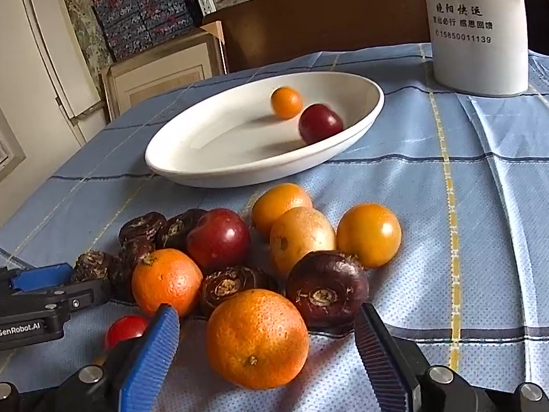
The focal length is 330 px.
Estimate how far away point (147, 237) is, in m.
0.242
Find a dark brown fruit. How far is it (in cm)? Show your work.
Position in the image: (326, 283)
Endpoints: (285, 291), (368, 291)
Size in pixels = 368 − 285 = 83 px
True size ≈ 4.0 cm
Depth = focal length × true size ÷ size in pixels = 330 × 4.0 ÷ 83 = 15.9 cm
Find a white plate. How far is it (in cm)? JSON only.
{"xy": [225, 142], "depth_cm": 37.5}
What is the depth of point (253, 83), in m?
0.437
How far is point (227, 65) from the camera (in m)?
1.186
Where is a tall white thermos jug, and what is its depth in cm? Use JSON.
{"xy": [477, 17], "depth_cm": 26.6}
